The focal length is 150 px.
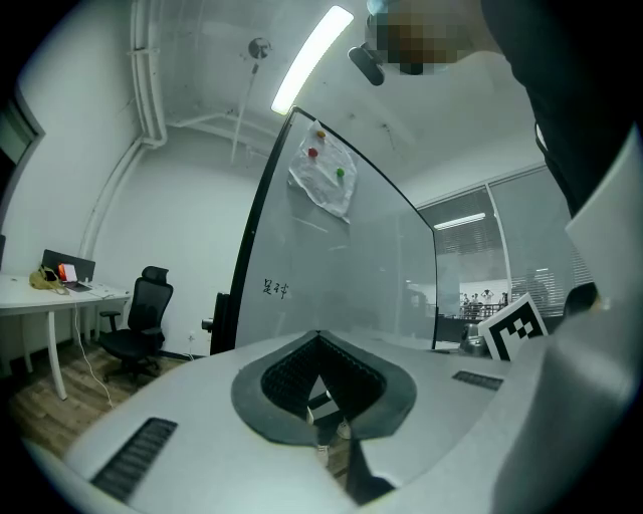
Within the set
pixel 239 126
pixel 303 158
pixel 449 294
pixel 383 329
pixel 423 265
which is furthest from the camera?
pixel 239 126

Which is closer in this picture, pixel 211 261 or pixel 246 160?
pixel 211 261

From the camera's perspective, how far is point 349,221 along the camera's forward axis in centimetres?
41.6

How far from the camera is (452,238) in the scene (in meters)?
1.421

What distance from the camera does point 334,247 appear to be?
370 millimetres

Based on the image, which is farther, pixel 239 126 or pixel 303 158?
pixel 239 126

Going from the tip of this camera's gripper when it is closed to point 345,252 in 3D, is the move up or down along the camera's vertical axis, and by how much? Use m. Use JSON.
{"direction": "up", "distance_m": 0.066}

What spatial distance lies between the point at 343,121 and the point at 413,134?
1160mm

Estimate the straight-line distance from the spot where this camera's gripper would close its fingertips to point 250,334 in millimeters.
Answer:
195

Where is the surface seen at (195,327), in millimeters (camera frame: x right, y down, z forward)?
(-1574, 903, 1514)

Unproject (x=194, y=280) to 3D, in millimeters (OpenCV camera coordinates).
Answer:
(-1577, 297, 1596)

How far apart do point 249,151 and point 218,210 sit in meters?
1.160

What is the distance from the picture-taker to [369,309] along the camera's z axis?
0.424m

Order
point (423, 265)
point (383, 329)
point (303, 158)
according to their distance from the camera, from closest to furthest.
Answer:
point (303, 158) → point (383, 329) → point (423, 265)

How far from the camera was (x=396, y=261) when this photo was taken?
559mm

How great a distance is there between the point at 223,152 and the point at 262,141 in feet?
2.194

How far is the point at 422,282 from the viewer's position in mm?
727

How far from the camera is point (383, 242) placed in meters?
0.513

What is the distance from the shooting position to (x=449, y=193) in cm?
144.3

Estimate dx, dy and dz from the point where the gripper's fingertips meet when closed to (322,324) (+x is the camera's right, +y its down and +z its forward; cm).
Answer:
(-0.1, 9.8, 21.2)

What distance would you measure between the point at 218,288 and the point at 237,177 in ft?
5.576

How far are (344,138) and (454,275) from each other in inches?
101.47

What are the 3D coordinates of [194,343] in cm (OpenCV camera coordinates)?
(-160.4, 112.0, 146.7)

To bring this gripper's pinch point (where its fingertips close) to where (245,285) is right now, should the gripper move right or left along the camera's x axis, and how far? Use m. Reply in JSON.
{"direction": "left", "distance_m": 0.133}

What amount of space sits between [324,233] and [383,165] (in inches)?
114.93

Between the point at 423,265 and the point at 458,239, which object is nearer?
the point at 423,265

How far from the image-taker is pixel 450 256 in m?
1.401
